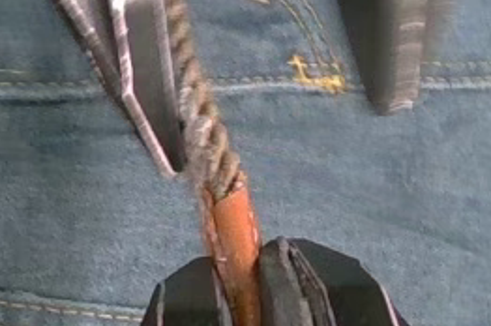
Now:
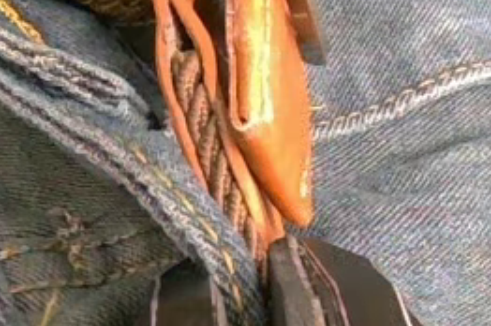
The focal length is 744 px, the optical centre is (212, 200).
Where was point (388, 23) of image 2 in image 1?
hidden
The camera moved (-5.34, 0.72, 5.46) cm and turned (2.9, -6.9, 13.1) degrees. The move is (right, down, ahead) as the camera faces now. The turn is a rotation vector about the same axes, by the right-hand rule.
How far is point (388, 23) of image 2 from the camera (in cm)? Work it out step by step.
Same point in image 1: hidden, so can't triangulate
Depth by eye ≈ 16.8 cm
